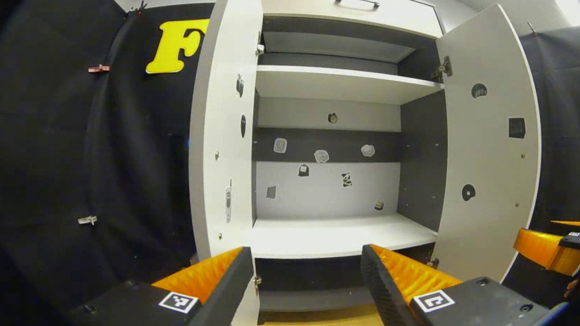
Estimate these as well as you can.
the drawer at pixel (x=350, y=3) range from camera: 0.395 m
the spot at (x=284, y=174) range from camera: 0.650 m
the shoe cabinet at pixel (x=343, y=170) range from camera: 0.659 m
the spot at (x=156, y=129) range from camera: 0.684 m
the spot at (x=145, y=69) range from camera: 0.672 m
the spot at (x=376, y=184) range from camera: 0.667 m
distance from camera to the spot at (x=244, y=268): 0.129 m
